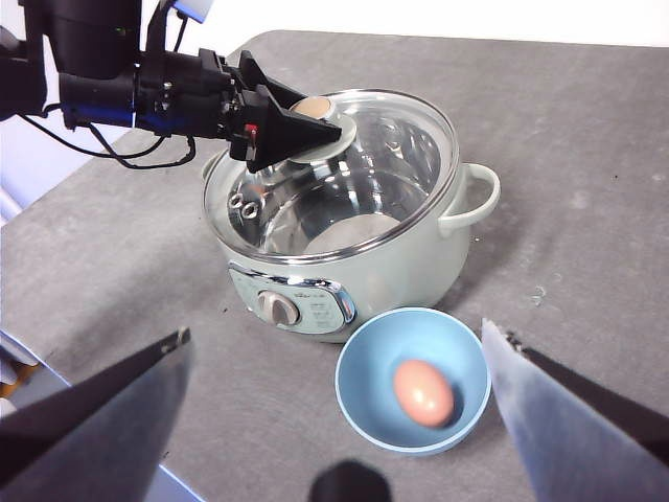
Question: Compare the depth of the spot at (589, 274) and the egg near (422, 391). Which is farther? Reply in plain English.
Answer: The spot at (589, 274) is more distant.

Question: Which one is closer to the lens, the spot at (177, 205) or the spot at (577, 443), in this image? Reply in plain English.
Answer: Closer: the spot at (577, 443)

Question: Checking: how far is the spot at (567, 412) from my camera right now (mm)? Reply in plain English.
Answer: Depth: 95 mm.

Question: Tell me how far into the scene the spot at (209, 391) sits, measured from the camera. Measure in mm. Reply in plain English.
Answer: About 461 mm from the camera.

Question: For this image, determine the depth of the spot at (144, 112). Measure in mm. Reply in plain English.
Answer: It's about 340 mm away.

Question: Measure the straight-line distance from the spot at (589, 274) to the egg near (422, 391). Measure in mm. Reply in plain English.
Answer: Looks like 207 mm.

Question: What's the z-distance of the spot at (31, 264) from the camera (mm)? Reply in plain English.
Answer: Around 669 mm.

